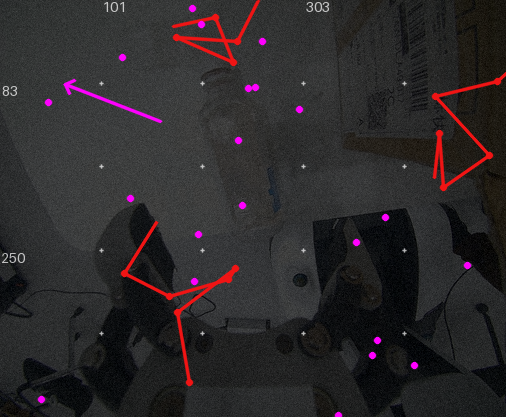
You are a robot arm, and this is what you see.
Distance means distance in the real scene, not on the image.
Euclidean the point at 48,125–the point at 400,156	399 mm
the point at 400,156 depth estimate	118 mm
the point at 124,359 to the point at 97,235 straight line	303 mm
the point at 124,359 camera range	68 mm
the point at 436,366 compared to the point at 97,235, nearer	the point at 97,235
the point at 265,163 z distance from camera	187 mm
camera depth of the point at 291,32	180 mm
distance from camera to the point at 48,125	237 mm
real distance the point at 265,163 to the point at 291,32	135 mm
